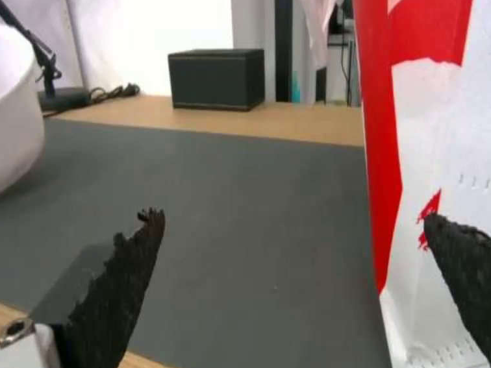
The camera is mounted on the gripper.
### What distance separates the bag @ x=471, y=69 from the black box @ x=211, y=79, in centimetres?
approx 66 cm

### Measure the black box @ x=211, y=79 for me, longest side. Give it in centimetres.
Looks like 23 cm.

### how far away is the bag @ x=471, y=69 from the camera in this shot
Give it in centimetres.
About 14 cm from the camera.

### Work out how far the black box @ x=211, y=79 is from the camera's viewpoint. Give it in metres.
Depth: 0.73 m.

